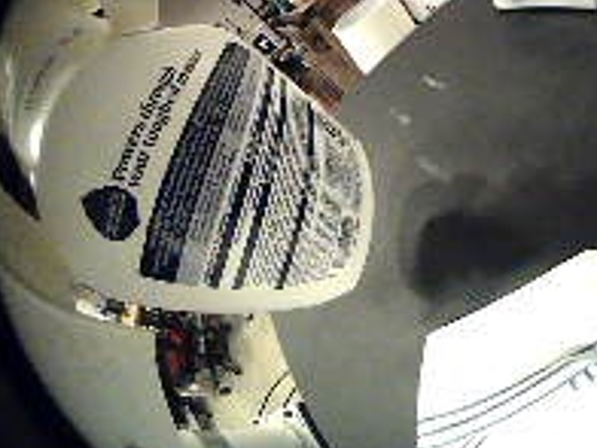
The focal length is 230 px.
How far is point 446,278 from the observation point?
16.5cm

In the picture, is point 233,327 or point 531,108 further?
point 233,327

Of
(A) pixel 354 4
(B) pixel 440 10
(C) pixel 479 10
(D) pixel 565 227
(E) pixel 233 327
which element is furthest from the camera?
(E) pixel 233 327

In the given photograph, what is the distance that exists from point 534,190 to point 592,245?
66mm

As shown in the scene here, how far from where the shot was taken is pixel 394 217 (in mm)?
219

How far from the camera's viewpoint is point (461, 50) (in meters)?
0.188

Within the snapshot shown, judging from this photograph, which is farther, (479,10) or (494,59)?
(479,10)

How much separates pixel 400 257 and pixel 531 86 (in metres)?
0.224

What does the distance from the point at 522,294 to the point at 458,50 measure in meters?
0.308

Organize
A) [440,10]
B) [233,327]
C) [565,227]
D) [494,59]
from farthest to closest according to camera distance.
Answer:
[233,327]
[440,10]
[494,59]
[565,227]

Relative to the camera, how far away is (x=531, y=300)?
0.339 feet

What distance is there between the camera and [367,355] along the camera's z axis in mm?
209

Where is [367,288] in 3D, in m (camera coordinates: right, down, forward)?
(0.064, 0.066, 0.227)

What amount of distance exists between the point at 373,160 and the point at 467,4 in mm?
334

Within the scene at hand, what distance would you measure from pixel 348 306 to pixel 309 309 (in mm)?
61

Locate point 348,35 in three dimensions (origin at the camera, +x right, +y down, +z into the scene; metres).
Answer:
(0.123, -0.655, 0.627)

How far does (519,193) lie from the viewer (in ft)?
0.407

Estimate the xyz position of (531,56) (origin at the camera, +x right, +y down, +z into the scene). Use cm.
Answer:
(23.9, -17.5, 11.1)

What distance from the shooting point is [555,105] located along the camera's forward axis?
0.311 ft

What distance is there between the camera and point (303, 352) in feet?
0.905

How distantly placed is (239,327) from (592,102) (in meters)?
2.237

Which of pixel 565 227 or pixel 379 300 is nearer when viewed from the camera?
pixel 565 227

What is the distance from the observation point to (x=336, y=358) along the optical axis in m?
0.236
